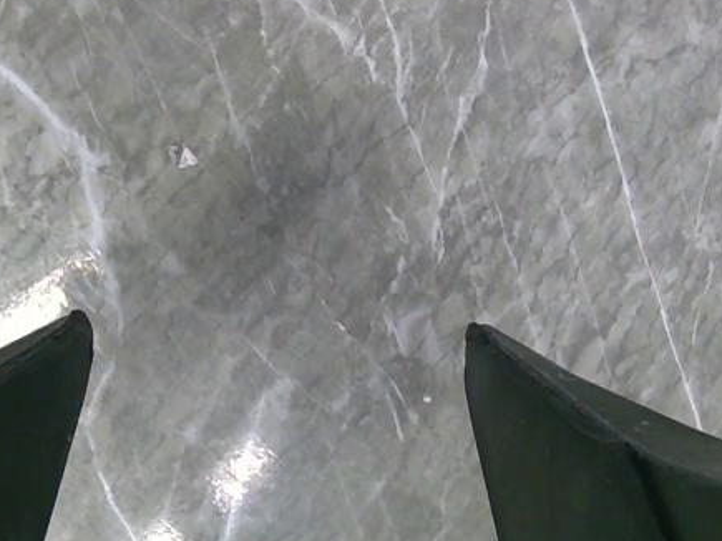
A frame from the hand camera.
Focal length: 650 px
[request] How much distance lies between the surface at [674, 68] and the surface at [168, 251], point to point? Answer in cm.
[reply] 28.1 centimeters
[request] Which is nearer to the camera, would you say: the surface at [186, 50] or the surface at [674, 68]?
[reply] the surface at [186, 50]
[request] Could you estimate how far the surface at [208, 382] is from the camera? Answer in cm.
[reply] 28.4 centimeters
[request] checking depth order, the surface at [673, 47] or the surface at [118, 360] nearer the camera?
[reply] the surface at [118, 360]
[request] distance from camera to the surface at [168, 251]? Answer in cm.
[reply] 27.7 centimeters
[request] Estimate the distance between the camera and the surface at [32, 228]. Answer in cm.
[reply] 25.9 centimeters
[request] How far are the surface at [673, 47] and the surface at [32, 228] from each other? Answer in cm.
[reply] 33.4 centimeters
